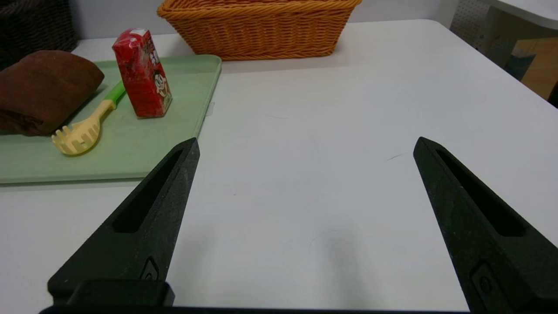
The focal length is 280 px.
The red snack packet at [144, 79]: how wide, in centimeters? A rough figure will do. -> ~5 centimeters
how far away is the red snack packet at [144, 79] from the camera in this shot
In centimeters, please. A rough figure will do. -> ~30 centimeters
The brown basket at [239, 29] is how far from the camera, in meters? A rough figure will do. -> ~0.41 meters
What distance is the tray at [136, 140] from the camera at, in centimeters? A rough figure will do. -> ~31 centimeters
